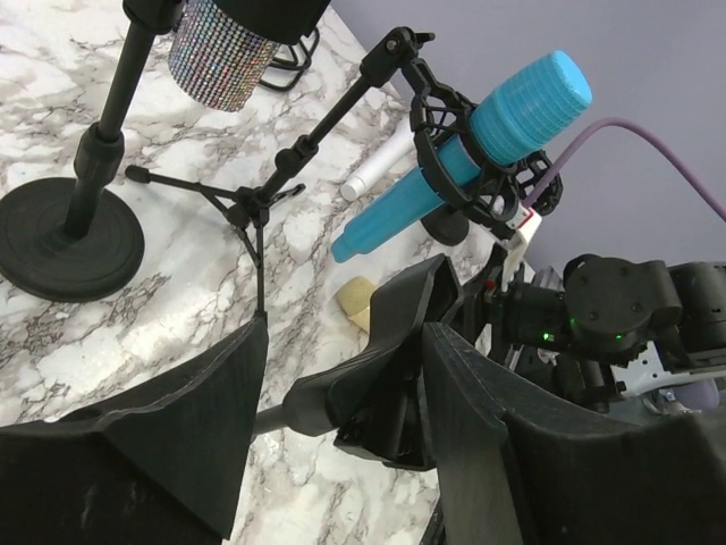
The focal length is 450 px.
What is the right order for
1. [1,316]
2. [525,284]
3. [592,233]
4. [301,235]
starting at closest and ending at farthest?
[1,316], [525,284], [301,235], [592,233]

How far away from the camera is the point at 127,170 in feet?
1.371

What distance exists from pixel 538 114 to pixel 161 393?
23.6 centimetres

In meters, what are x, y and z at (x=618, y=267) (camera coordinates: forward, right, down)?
(0.315, 0.181, -0.008)

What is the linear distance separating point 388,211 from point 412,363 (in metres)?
0.203

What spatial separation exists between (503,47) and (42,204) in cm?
66.6

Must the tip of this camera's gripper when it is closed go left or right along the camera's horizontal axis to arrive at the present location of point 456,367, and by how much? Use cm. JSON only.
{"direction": "right", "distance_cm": 2.7}

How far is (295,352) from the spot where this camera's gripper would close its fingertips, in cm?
32.9

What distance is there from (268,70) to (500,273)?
0.425 meters

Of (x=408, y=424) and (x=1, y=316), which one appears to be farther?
(x=1, y=316)

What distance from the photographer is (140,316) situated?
1.261ft

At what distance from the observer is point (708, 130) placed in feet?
2.072

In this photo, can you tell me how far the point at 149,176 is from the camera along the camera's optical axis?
0.423 metres

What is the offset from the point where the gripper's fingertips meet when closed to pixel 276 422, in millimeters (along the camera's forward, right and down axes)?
(48, -34, 46)

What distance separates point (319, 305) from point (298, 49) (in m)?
0.404

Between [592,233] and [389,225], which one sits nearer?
[389,225]

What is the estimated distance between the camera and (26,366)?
12.72 inches

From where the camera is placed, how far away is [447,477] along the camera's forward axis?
0.357ft

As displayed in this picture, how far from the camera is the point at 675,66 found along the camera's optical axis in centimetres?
61.1

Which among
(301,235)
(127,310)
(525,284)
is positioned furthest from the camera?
(301,235)

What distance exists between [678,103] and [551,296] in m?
0.452

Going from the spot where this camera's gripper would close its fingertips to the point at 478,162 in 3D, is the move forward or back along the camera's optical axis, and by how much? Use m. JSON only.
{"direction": "forward", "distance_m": 0.122}

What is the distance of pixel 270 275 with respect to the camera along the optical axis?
482mm

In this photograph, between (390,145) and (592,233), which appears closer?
(390,145)

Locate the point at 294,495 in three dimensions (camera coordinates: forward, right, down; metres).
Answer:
(0.408, -0.066, 0.201)

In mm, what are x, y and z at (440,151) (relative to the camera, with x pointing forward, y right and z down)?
(289, 49, -82)

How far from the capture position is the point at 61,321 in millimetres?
347
